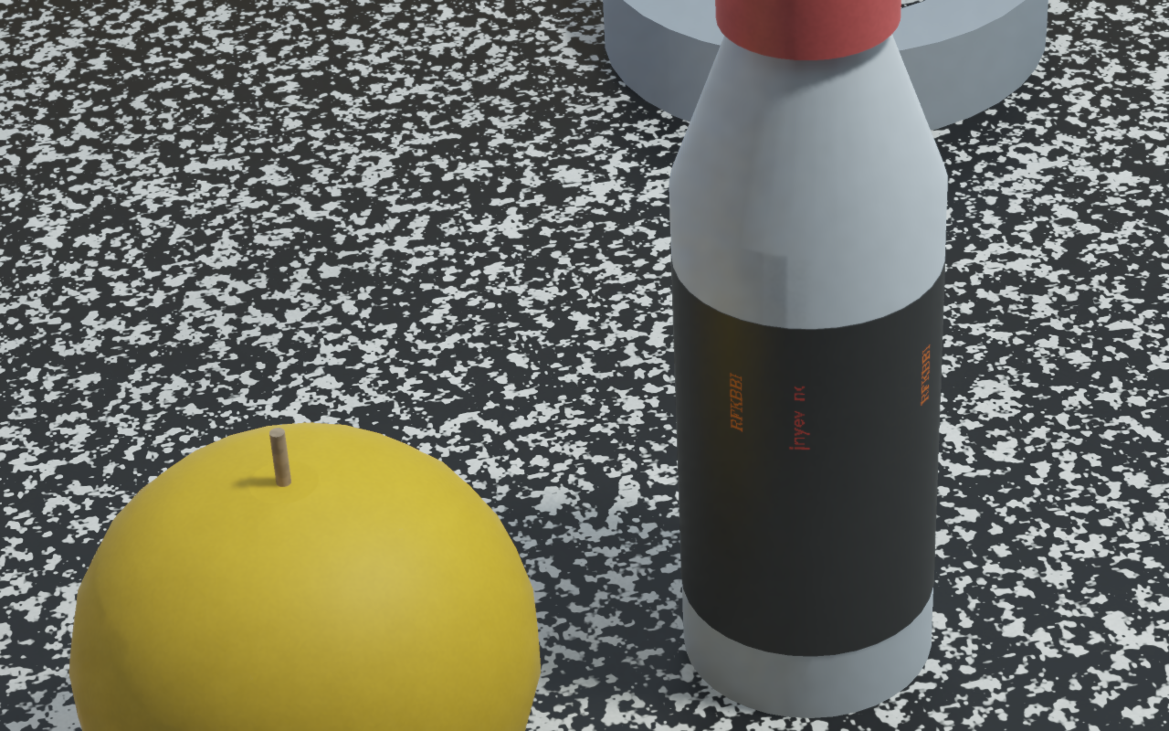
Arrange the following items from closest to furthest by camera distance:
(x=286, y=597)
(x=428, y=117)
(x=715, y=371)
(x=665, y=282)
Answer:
(x=286, y=597)
(x=715, y=371)
(x=665, y=282)
(x=428, y=117)

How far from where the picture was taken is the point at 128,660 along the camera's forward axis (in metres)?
0.447

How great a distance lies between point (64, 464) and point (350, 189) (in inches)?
4.61

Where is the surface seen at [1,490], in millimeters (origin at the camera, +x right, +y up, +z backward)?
(-120, -26, -579)

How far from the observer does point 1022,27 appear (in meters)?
0.684

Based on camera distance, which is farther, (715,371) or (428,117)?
(428,117)

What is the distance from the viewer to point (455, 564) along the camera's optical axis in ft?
1.489

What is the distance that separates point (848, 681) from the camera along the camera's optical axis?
508mm

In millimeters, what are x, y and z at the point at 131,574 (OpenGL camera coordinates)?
(-73, -34, -453)

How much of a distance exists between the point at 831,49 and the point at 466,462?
0.167 metres

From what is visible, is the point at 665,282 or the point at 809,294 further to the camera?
the point at 665,282

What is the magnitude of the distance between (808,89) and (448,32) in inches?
11.64

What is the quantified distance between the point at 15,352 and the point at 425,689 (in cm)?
20.9

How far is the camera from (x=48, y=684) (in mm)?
529

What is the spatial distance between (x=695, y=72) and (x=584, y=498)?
149mm

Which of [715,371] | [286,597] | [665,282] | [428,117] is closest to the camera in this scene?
[286,597]

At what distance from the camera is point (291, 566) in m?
0.443

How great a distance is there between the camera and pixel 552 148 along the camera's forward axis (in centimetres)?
68.0

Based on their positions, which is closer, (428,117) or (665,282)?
(665,282)

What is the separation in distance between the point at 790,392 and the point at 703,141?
45mm

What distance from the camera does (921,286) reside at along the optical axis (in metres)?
0.467

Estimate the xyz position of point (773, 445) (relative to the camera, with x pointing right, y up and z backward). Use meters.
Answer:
(0.032, -0.014, -0.477)

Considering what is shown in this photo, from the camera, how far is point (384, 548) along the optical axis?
448 mm
